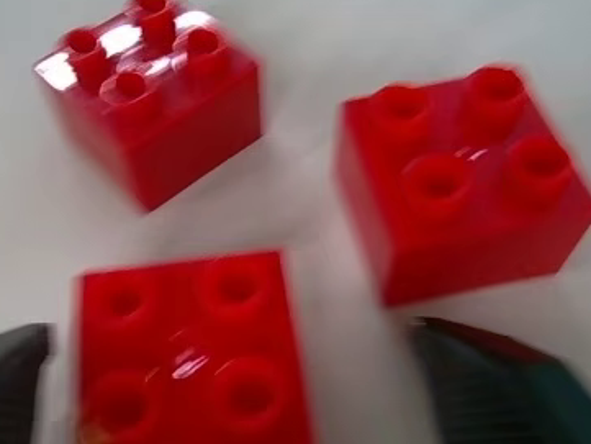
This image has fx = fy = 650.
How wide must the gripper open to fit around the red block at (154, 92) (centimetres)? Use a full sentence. For the red block at (154, 92), the width is 3.7 cm.
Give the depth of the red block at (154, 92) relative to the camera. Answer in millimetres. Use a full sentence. Relative to the camera, the red block at (154, 92) sits at a depth of 113 mm.
